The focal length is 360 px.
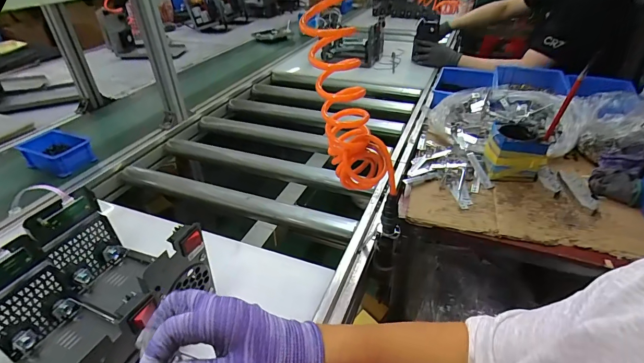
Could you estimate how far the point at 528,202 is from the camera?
2.342ft

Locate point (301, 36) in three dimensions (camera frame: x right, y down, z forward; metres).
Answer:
(-0.083, -0.603, 1.474)

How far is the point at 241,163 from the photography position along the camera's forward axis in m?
0.90

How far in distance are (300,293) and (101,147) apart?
2.343ft

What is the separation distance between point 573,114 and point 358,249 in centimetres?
59.6

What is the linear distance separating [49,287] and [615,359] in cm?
59.6

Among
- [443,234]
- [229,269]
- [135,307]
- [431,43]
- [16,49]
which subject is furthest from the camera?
[16,49]

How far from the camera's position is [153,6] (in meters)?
0.79

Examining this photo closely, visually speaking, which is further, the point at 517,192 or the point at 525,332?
the point at 517,192

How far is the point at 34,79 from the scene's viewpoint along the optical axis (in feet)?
4.03

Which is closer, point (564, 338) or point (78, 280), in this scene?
point (564, 338)

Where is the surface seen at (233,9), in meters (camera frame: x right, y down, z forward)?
(-0.441, -0.855, 1.760)

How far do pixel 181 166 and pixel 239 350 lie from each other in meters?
0.87

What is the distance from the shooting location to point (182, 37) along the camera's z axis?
62.95 inches

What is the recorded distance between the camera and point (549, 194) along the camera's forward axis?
2.380 feet

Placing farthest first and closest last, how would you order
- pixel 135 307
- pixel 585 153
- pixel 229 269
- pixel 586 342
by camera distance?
pixel 585 153 → pixel 229 269 → pixel 135 307 → pixel 586 342

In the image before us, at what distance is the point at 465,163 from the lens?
802 mm

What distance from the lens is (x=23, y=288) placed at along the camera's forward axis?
0.44 meters

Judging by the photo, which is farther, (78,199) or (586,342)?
(78,199)

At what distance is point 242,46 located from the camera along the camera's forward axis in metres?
1.64

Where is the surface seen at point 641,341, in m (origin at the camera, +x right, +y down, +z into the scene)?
(0.178, 0.090, 0.198)

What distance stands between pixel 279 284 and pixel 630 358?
1.485 ft

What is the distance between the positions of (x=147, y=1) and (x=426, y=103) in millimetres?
739
